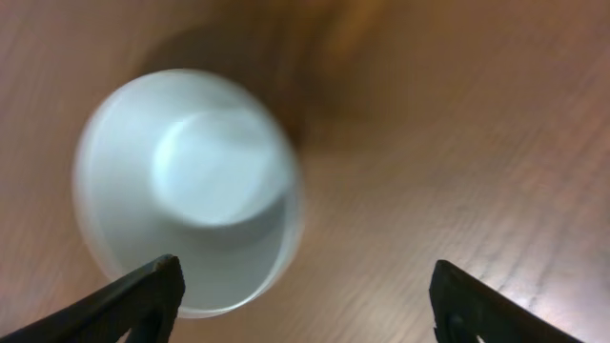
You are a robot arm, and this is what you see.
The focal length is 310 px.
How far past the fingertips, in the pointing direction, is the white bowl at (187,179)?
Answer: 4.0 inches.
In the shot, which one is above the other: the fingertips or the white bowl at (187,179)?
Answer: The white bowl at (187,179).
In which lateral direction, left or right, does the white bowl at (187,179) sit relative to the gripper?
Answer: Left.
